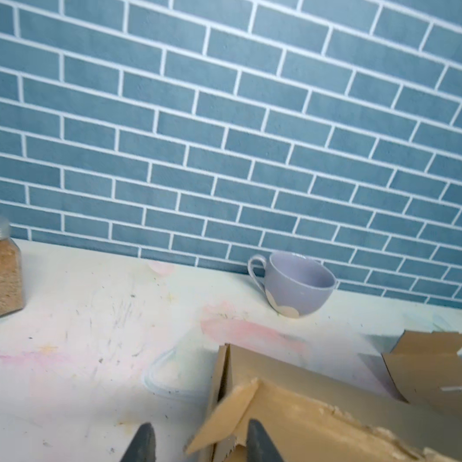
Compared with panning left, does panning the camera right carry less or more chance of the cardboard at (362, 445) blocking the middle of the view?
More

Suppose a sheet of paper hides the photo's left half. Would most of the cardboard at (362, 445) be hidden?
No

